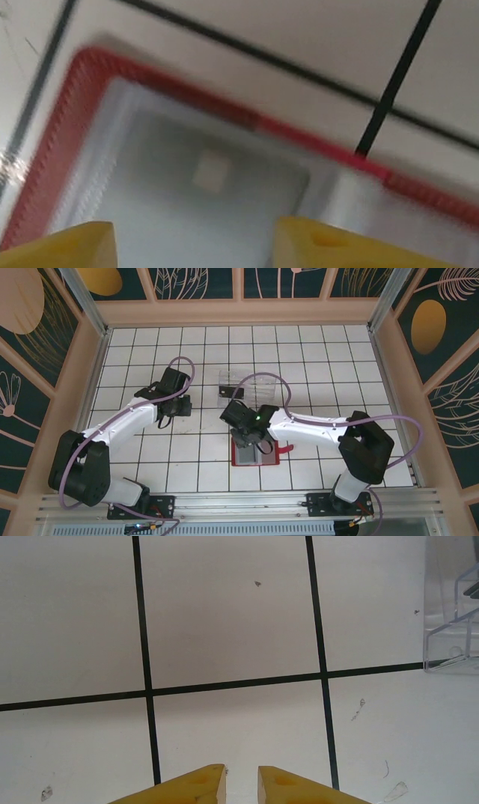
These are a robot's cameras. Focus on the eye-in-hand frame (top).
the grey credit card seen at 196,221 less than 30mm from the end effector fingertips Nope
